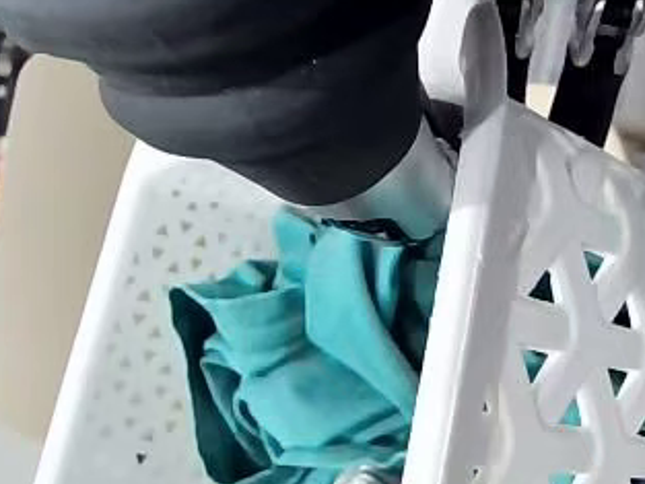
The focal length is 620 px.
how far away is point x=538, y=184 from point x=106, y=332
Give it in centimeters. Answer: roughly 19.0 centimeters
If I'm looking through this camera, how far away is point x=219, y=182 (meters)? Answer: roughly 0.252 meters
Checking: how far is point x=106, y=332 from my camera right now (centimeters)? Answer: roughly 24.5 centimeters
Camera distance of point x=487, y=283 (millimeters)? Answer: roughly 92 millimeters
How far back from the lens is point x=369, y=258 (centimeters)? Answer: roughly 17.1 centimeters
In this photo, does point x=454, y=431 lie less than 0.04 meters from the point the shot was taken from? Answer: no
